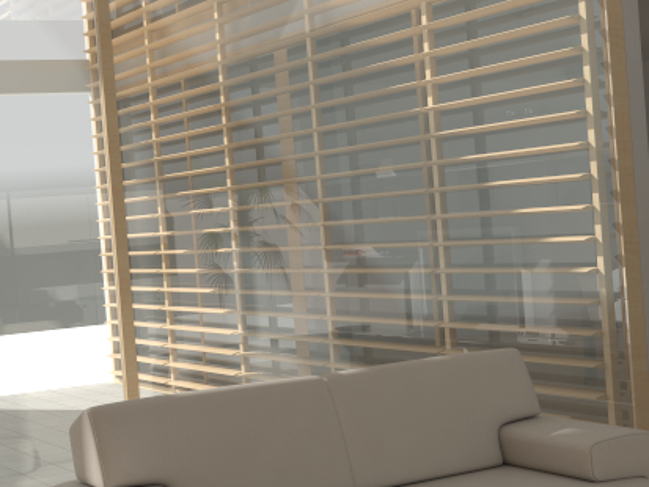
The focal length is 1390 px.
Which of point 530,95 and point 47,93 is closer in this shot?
point 47,93

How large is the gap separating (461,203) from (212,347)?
1.37m

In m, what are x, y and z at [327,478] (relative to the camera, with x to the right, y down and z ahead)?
(0.01, 0.81, 4.83)

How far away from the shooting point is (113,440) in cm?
455

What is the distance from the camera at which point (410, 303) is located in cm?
612

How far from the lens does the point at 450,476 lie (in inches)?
200

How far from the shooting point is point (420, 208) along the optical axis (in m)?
6.15

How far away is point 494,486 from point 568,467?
27 centimetres

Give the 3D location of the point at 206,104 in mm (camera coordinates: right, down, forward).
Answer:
(-478, -565, 5663)

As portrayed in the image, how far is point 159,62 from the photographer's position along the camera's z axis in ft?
18.3

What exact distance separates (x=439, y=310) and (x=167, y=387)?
52.3 inches

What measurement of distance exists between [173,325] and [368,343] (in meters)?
0.91

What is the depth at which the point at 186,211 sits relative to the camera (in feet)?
18.4

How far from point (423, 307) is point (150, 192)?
4.51ft

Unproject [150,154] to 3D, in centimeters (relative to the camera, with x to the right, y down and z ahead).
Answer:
(-69, -35, 554)

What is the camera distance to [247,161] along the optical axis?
226 inches

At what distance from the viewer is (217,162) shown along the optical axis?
5681mm

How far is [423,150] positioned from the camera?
617 cm

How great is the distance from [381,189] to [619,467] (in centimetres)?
177
